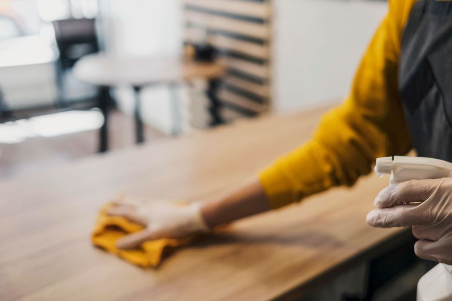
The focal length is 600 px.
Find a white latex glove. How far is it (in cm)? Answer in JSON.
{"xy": [158, 220], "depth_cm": 109.4}
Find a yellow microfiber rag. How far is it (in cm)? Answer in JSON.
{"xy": [127, 227], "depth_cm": 112.5}
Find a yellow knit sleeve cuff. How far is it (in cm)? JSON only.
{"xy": [276, 186], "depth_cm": 108.3}
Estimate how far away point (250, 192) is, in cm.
109.3
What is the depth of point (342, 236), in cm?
114.5
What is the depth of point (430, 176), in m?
0.780
